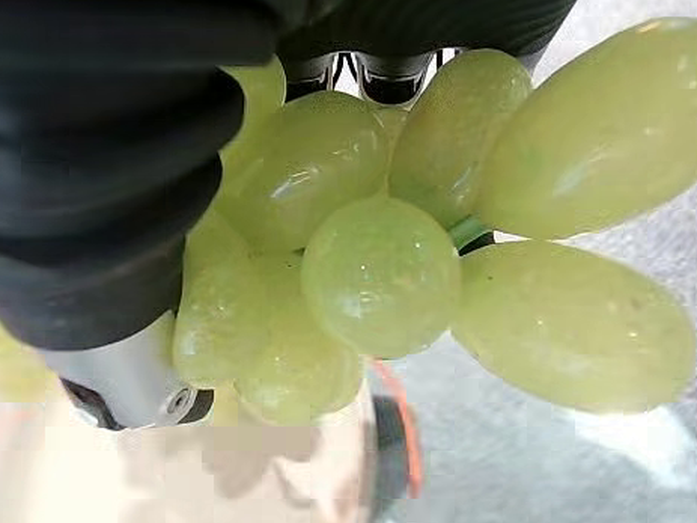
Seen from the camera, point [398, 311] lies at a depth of 0.07m.
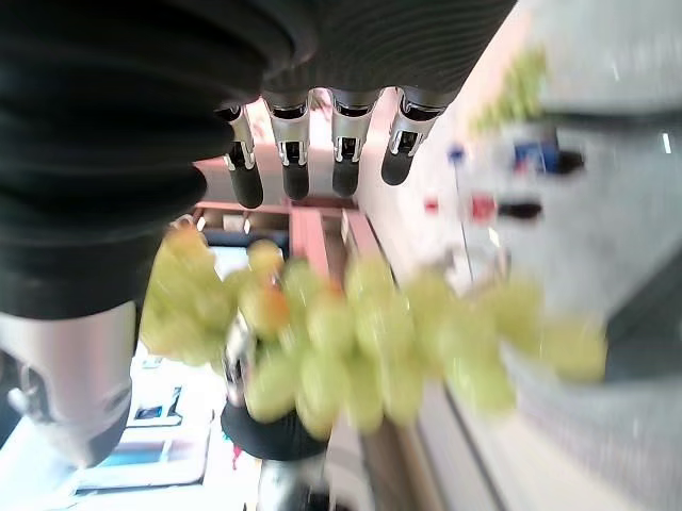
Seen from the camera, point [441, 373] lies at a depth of 0.12m.
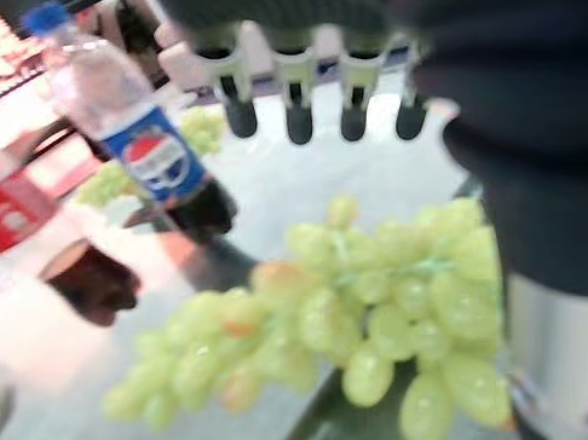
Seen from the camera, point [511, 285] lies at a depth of 0.07m.
